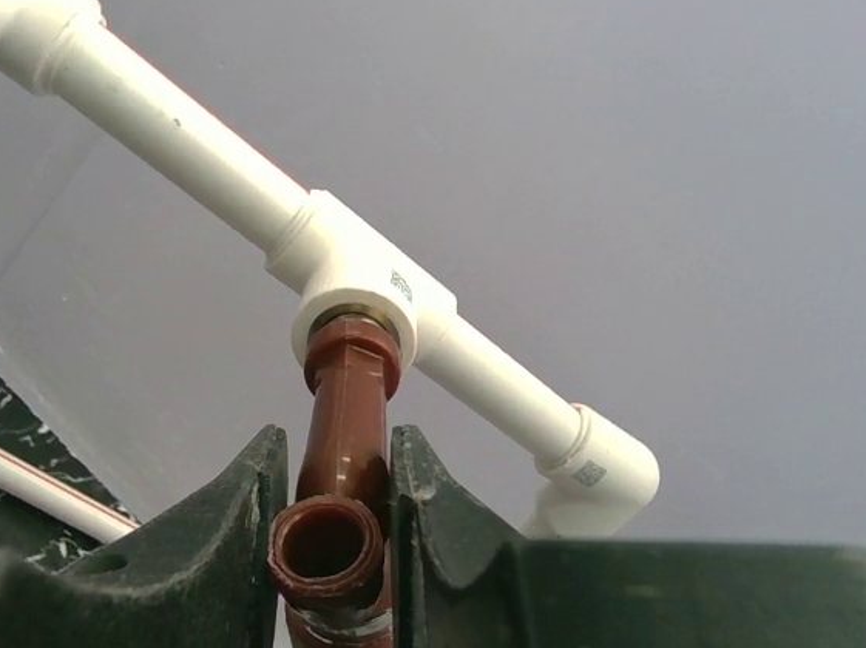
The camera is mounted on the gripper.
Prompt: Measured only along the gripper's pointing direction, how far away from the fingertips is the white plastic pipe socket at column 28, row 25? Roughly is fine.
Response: Approximately 4 inches.

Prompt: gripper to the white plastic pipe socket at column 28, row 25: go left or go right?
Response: Left!

